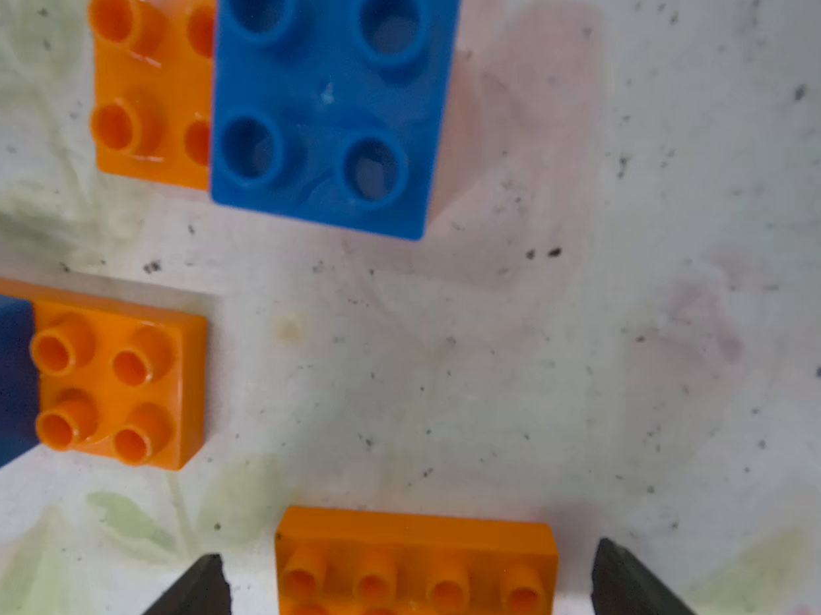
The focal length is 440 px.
Where do I need to move, side to side and up and down, to be pointing at the loose orange oblong brick at (414, 594) (millimetres)? A rough figure will do. Reply in plain English. Answer: To center the loose orange oblong brick at (414, 594) on the tool axis, the gripper moves 1 millimetre to the right and 9 millimetres down.
